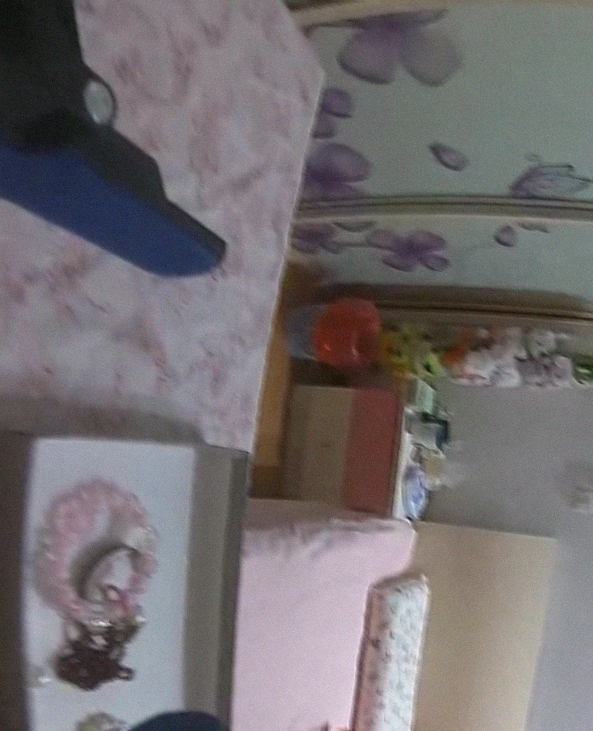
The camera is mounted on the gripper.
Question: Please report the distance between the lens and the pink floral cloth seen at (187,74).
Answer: 1.2 ft.

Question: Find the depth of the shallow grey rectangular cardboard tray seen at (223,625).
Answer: 1.4 ft.

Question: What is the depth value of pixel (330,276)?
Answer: 7.4 ft.

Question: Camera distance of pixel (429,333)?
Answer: 7.2 ft.

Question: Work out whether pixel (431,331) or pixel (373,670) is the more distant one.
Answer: Pixel (431,331).

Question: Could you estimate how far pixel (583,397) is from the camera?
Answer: 6.8 ft.

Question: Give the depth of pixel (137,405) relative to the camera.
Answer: 1.2 ft.

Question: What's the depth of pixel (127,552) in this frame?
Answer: 1.1 ft.

